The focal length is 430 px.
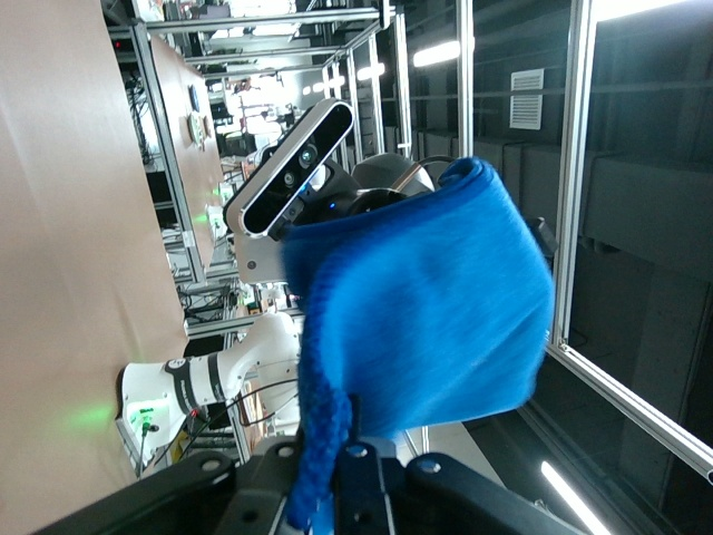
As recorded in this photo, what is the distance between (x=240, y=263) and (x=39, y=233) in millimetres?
623

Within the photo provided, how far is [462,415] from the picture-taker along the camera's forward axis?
17.5 cm

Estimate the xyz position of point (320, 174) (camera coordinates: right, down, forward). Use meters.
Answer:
(-0.029, -0.071, 0.312)

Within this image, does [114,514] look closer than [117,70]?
Yes

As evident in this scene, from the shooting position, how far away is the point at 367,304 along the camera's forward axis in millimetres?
149

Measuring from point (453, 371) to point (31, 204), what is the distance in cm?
81.4

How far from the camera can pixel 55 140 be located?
84.2 cm

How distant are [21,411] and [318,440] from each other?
0.670 m

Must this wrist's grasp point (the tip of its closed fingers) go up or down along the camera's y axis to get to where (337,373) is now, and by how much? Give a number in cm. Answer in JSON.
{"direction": "up", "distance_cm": 3.0}

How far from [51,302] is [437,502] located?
0.814 meters

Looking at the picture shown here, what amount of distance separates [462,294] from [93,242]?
99.1 cm

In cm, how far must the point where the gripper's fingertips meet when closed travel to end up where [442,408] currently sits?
4.4

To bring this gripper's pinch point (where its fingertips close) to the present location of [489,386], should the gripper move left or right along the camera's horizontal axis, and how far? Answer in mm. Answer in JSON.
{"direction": "right", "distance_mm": 64}

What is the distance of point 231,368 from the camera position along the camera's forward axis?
98.2 centimetres

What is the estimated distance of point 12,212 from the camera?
0.655 meters

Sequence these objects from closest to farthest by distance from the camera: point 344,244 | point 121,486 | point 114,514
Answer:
point 114,514 < point 344,244 < point 121,486

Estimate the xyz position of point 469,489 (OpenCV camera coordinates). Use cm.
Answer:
(2.5, 5.1, 10.0)

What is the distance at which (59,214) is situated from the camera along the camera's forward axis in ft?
2.628

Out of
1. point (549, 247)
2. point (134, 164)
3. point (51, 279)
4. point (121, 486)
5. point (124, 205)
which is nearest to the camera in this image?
point (549, 247)

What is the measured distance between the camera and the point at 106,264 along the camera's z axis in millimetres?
979

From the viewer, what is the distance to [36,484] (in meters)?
0.592

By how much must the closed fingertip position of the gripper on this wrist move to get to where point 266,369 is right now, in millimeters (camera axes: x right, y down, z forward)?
(-203, 160, 825)

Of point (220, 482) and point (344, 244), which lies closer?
point (220, 482)

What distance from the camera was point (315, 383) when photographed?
12.9 cm

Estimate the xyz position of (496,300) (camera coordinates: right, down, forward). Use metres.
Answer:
(0.054, 0.011, 0.170)

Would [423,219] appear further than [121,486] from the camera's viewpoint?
No

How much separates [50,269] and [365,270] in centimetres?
79.0
